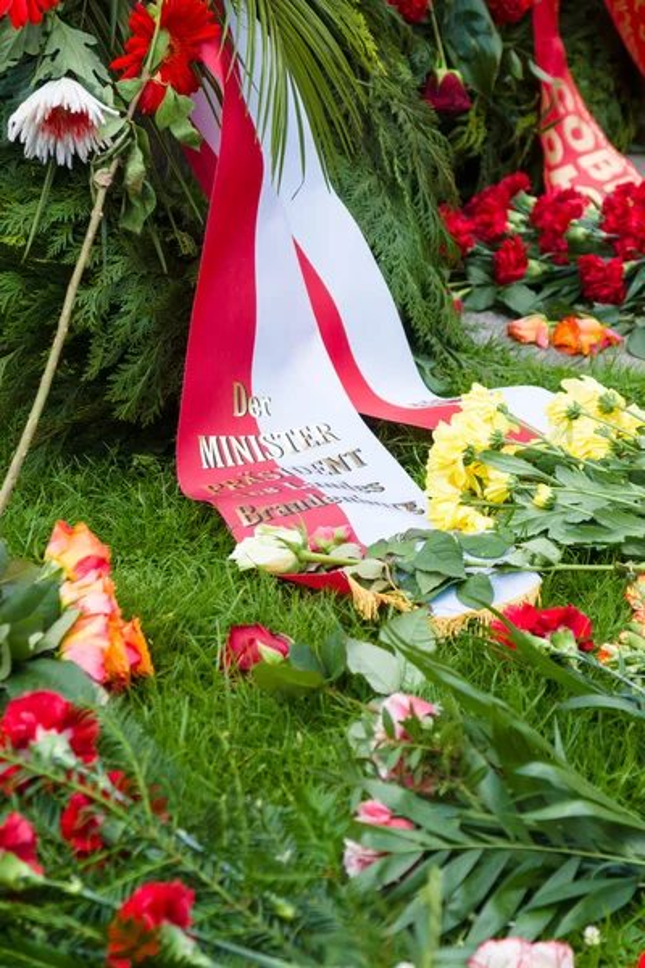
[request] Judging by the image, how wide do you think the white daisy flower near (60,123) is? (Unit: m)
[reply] 0.09 m.
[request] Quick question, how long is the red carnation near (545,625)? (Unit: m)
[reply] 0.07 m.
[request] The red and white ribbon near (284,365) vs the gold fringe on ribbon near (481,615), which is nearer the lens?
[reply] The gold fringe on ribbon.
